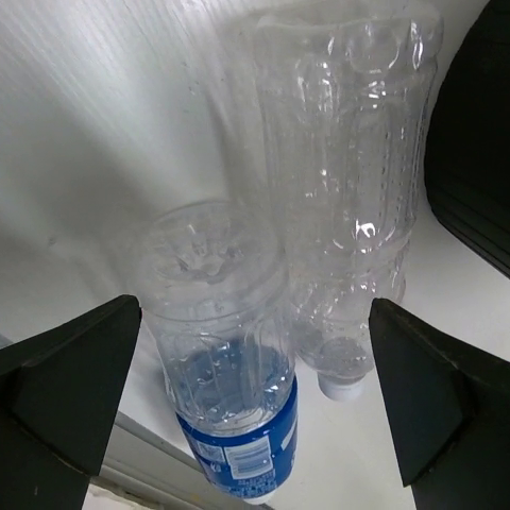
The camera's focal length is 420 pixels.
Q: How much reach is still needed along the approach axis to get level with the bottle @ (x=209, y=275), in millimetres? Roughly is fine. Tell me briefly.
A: 42 millimetres along the approach axis.
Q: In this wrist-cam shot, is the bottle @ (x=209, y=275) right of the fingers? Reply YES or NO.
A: NO
